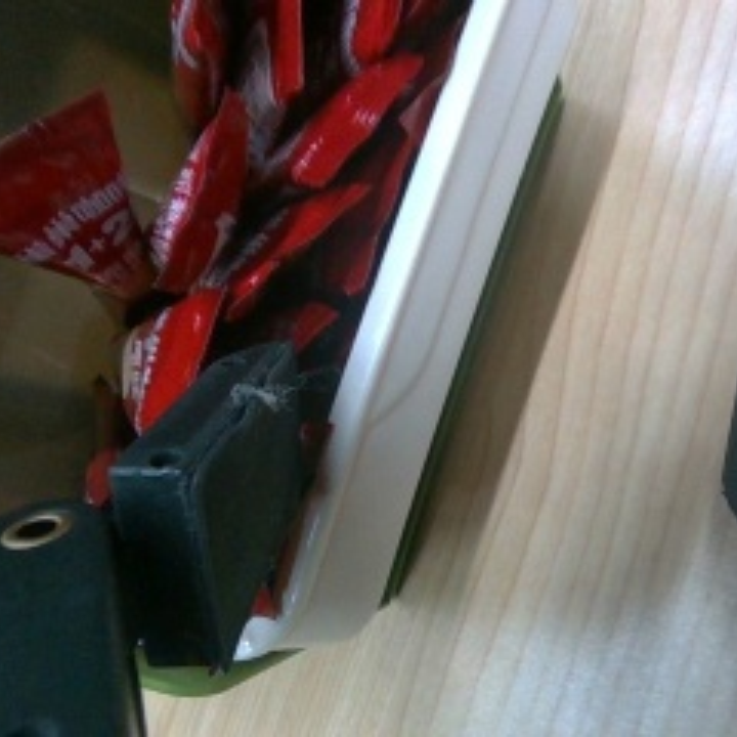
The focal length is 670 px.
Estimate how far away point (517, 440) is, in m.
0.160
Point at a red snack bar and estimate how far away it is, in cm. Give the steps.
Location: (198, 219)
Opposite edges: (175, 180), (236, 211)
Size in pixels = sqrt((236 - 175)^2 + (211 - 180)^2) = 68 px
True size ≈ 1.2 cm
Depth = focal length * true size / size in pixels = 670 * 1.2 / 68 = 11.8 cm
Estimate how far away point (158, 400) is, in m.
0.098
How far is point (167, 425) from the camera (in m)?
0.072
